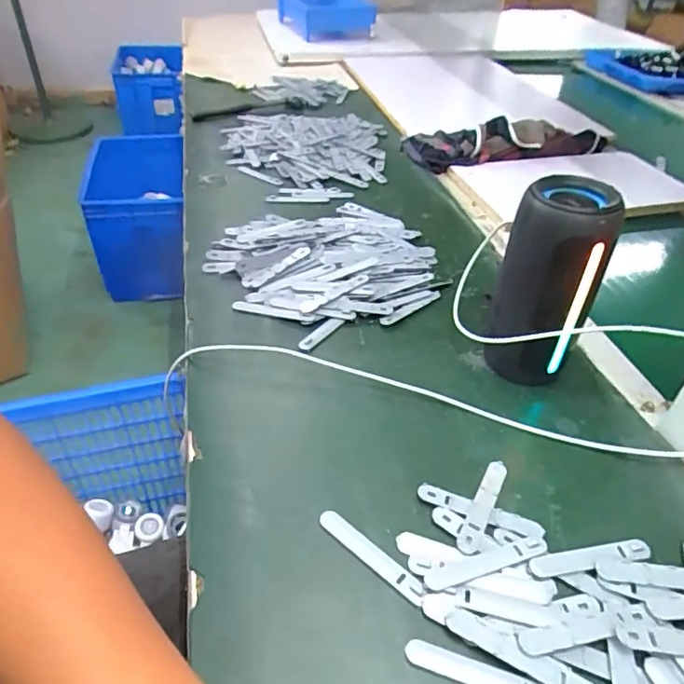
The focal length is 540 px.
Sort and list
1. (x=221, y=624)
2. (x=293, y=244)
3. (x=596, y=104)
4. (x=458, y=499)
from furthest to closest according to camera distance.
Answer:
(x=596, y=104), (x=293, y=244), (x=458, y=499), (x=221, y=624)

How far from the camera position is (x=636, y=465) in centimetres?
45.1

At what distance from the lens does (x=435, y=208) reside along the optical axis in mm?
800

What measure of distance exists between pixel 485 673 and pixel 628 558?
14.0 cm

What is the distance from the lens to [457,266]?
672 millimetres

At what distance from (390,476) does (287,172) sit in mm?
607

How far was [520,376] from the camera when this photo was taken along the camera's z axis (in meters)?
0.523

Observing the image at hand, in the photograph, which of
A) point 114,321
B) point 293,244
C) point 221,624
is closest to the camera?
point 221,624

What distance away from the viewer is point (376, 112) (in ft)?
3.550

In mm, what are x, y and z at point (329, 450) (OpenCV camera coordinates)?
(-11, 93, 457)

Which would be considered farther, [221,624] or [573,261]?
[573,261]

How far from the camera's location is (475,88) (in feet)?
4.402

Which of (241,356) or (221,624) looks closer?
(221,624)

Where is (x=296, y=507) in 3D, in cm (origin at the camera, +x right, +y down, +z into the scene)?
(-3.5, 12.8, 41.4)

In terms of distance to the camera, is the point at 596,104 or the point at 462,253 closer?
the point at 462,253

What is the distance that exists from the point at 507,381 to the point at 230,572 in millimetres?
306

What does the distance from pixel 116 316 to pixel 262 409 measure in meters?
1.418

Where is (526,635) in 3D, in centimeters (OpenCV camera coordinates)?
(11.6, 18.5, 33.9)

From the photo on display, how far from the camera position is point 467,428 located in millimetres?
479

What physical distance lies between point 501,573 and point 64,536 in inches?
10.95

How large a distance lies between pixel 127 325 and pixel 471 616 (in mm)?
1602

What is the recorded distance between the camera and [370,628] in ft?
1.147

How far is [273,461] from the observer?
44.8 cm
